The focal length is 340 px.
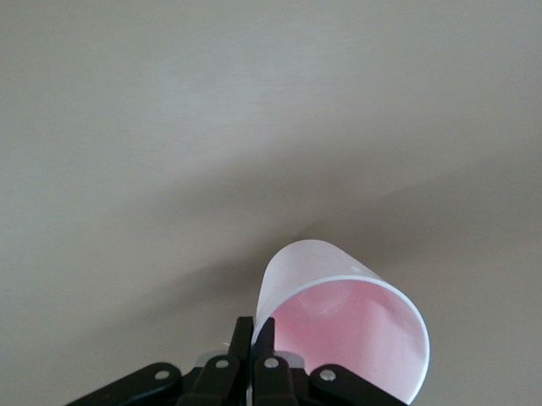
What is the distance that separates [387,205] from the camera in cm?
26.6

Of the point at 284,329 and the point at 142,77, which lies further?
the point at 142,77

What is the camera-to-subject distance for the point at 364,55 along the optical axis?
9.61 inches

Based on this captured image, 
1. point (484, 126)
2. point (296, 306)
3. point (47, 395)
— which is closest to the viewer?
point (296, 306)

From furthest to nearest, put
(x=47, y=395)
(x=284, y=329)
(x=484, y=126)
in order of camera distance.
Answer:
1. (x=47, y=395)
2. (x=484, y=126)
3. (x=284, y=329)

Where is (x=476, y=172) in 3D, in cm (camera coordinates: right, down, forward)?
(16.1, -2.4, 26.3)

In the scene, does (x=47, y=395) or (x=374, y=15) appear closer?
(x=374, y=15)

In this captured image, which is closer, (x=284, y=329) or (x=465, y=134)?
(x=284, y=329)

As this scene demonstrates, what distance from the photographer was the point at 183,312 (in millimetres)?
279

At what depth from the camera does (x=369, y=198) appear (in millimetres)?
265

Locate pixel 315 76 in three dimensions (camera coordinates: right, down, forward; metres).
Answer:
(0.032, -0.091, 0.246)

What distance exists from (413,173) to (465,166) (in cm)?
4.1

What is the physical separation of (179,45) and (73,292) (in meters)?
0.208

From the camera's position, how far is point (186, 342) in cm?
28.4

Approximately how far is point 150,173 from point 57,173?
69mm

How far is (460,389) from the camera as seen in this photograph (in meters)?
0.301

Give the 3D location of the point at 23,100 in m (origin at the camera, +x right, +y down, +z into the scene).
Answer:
(-0.175, -0.073, 0.244)

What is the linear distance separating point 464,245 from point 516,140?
91 millimetres

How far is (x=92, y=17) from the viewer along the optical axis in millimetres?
235

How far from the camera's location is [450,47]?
245 mm

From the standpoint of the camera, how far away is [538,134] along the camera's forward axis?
259 millimetres

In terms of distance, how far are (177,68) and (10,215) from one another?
0.556 feet

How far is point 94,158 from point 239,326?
0.586ft
